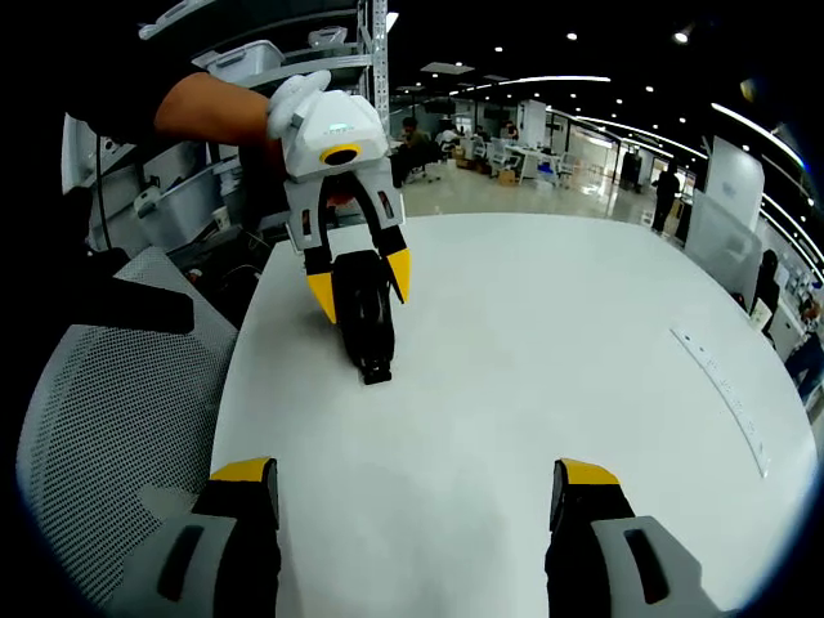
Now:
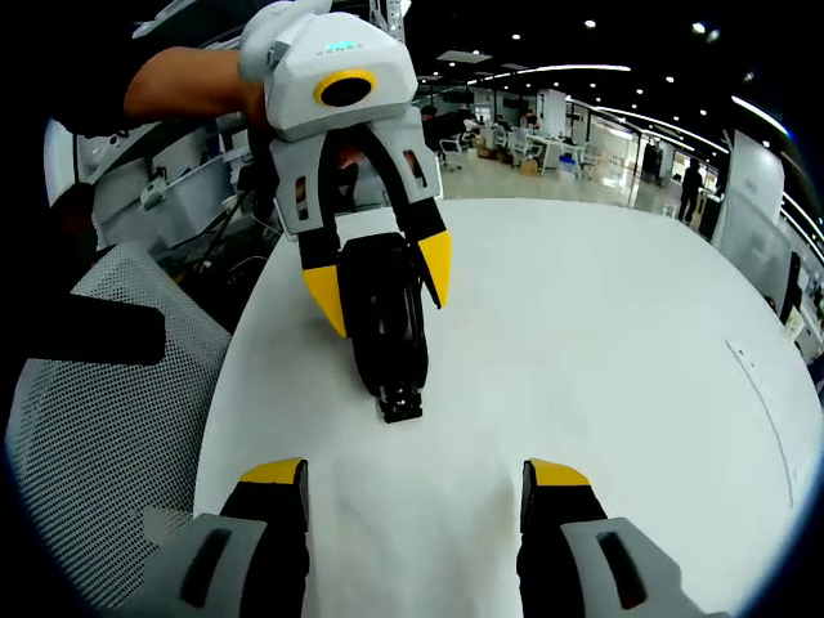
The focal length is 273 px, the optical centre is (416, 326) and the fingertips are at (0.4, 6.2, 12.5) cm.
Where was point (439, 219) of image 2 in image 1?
[402, 240]
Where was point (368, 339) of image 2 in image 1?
[356, 322]
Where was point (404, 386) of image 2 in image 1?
[379, 358]
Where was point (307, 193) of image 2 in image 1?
[310, 221]
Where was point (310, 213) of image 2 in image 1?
[313, 235]
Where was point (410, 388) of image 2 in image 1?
[383, 358]
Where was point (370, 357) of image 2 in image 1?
[353, 336]
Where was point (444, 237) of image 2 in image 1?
[406, 253]
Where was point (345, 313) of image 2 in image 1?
[336, 307]
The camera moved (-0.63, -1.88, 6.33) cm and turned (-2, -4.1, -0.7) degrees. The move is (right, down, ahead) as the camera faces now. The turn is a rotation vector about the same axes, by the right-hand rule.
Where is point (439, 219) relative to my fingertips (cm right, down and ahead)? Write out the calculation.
In image 1: (402, 240)
Lens distortion: too large to triangulate
Depth ≈ 15.6 cm
Right of the camera ≈ 1.4 cm
Down from the camera ≈ -6.5 cm
From the fingertips = (right, down, depth) - fingertips = (1.4, -6.5, 15.6) - (0.4, 6.2, 12.5) = (1.0, -12.7, 3.1) cm
Between the fingers? no
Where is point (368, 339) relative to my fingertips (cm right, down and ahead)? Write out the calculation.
In image 1: (356, 322)
Lens distortion: small
With the camera's turn undone = (356, 322) rotated by (2, 4.1, 0.7) degrees = (376, 312)
Disparity in y = 312 - 339 = -27 px
Pixels from centre = 312 - 326 = -14 px
Depth = (focal length × move down - pixels from centre × move ahead) / disparity = (273 × (-1.88) - (-14) × 6.33) / (-27) = (-513.24 - (-88.62)) / (-27) = -424.62 / (-27) = 15.7 cm
Right of the camera = (x - centre x) × depth / focal length = (368 - 416) × 15.7 / 273 = -2.8 cm
Down from the camera = (y - centre y) × depth / focal length = (339 - 326) × 15.7 / 273 = 0.7 cm
From the fingertips = (right, down, depth) - fingertips = (-2.8, 0.7, 15.7) - (0.4, 6.2, 12.5) = (-3.2, -5.5, 3.2) cm
Between the fingers? no
